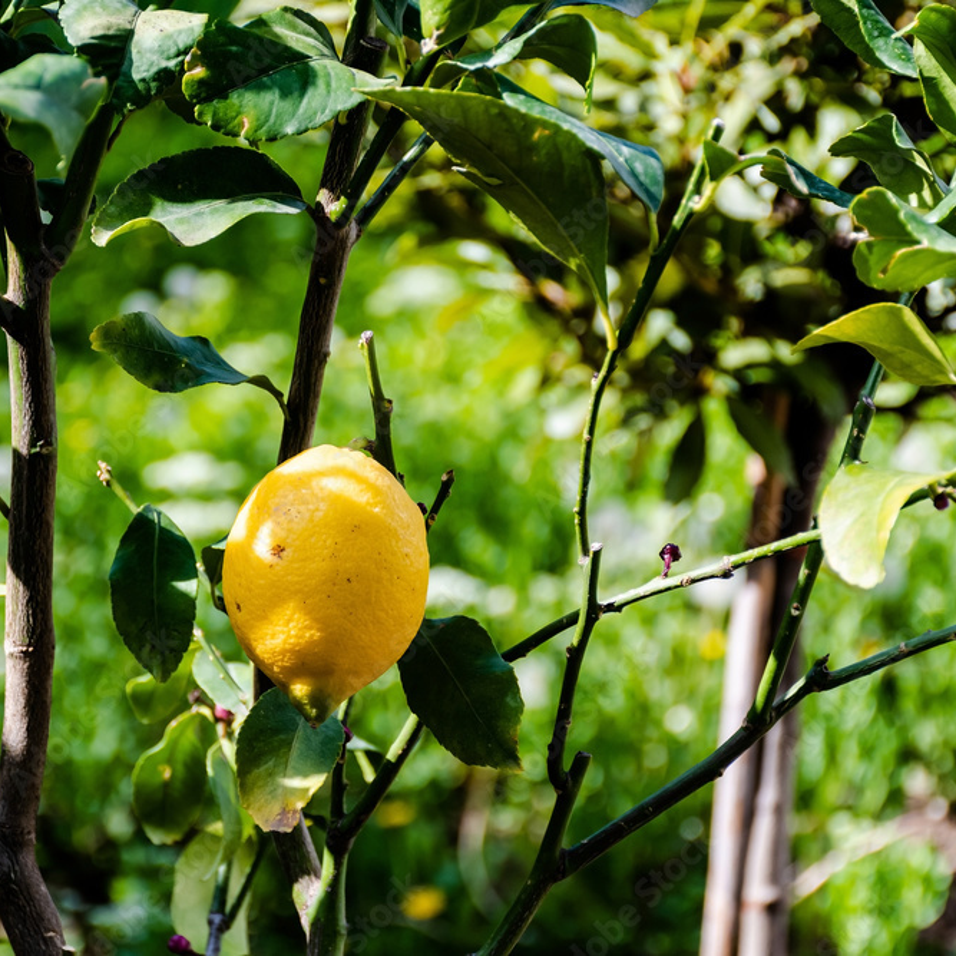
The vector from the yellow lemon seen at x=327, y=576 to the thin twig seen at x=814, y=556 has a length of 170 mm.
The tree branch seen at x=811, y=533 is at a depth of 582 mm.
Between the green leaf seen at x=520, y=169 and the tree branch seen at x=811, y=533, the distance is 148 mm.
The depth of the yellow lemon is 584 mm.
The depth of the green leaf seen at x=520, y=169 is 547 mm.
